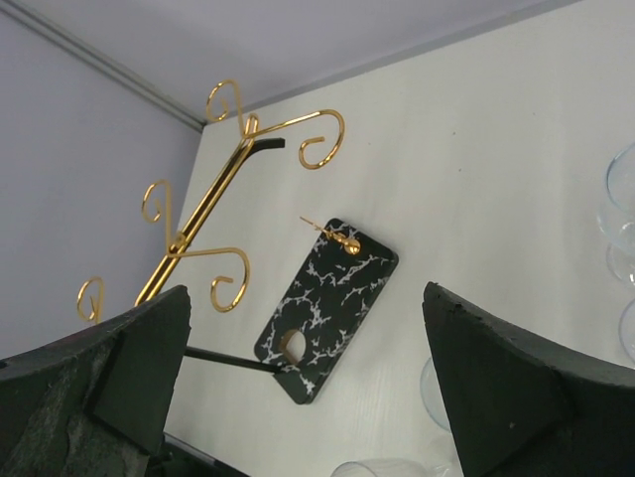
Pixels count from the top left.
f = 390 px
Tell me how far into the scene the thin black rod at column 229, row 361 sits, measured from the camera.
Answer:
20.8 inches
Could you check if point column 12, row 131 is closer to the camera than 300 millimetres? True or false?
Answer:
false
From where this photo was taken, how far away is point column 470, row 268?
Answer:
19.3 inches
